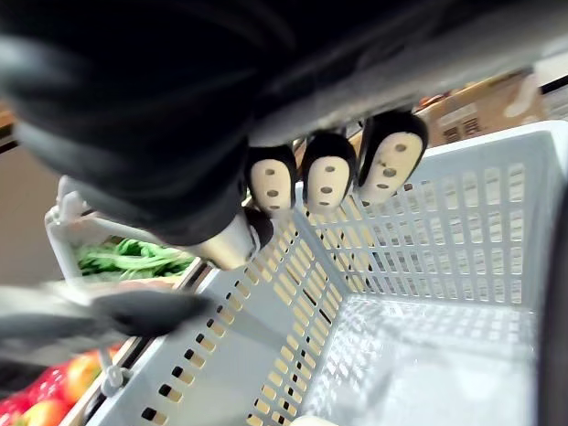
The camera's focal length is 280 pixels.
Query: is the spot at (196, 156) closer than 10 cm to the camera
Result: Yes.
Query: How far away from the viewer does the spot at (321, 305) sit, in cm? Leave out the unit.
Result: 35.1
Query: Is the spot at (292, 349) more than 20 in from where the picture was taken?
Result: No.
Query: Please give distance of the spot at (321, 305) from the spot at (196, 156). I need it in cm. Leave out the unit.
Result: 32.6
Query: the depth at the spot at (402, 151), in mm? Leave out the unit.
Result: 86
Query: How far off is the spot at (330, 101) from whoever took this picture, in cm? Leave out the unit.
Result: 6.2
